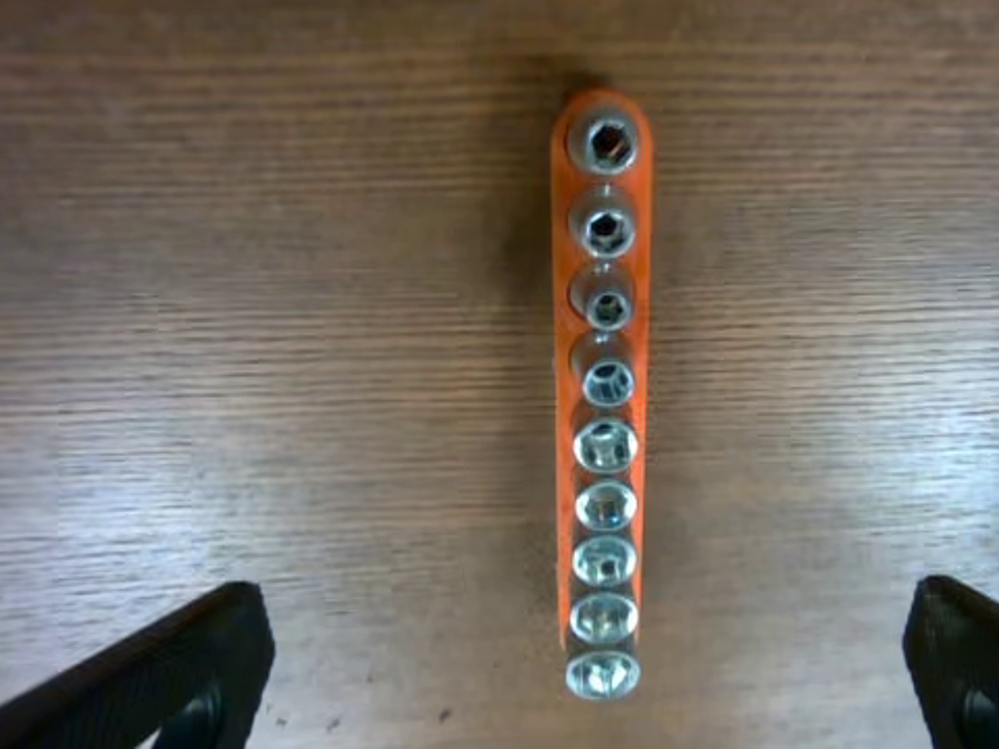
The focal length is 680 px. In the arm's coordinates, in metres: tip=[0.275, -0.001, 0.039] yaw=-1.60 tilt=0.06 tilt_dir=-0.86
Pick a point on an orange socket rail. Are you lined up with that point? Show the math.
Orange socket rail: pixel (606, 396)
Spot straight below the gripper: (581, 491)
Gap right in the picture ≈ 0.004 m
Gap up in the picture ≈ 0.019 m
Picture right, in the arm's axes = (cos(yaw), sin(yaw)) = (cos(-1.60), sin(-1.60)) = (-0.029, -1.000)
Picture up, in the arm's axes = (-sin(yaw), cos(yaw)) = (1.000, -0.029)
Move = gap right × picture right + gap up × picture up = 0.004 × (-0.029, -1.000) + 0.019 × (1.000, -0.029) = (0.019, -0.005) m
Goal = tip + move = (0.275, -0.001) + (0.019, -0.005) = (0.294, -0.006) m
Length of the move = √(0.019² + (-0.005)²) = 0.01965 m
Lined up (within 0.02 m)? 0.01965 < 0.02, so yes
